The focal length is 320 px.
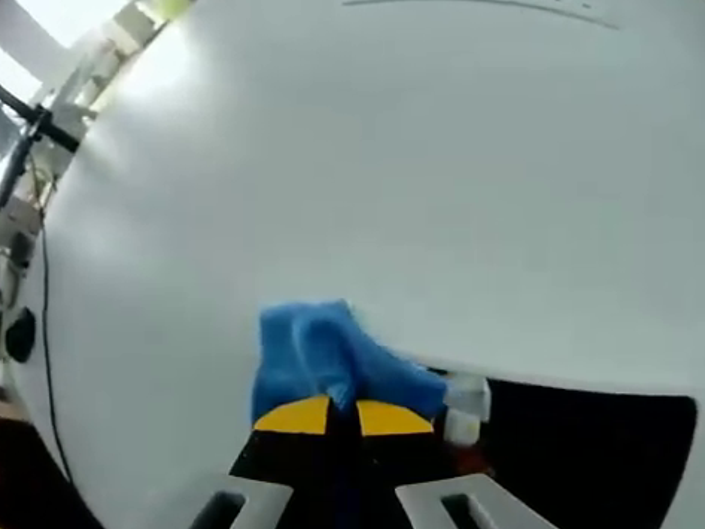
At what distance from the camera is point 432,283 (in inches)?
5.70

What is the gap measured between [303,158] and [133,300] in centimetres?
16.7

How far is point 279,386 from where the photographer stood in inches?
4.61

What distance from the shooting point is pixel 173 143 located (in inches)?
9.72

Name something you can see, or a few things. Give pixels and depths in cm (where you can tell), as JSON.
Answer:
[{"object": "mirror", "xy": [587, 459]}, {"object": "cloth", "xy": [309, 358], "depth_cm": 11.4}]

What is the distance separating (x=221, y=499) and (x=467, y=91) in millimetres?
232

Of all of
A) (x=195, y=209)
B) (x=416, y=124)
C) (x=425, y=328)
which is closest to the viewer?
(x=425, y=328)

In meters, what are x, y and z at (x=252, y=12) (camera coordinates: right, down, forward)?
(-0.131, -0.351, 0.317)

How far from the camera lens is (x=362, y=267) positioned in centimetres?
15.7

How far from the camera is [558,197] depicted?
0.456 feet

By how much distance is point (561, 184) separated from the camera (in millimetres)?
140

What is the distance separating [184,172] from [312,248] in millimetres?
146

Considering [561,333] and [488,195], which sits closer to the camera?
[561,333]

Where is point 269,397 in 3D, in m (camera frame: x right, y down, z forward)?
(-0.033, 0.055, 0.118)

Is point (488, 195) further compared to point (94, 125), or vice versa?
point (94, 125)

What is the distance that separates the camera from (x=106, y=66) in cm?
272.2

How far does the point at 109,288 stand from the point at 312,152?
207mm

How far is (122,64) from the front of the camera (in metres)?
2.913
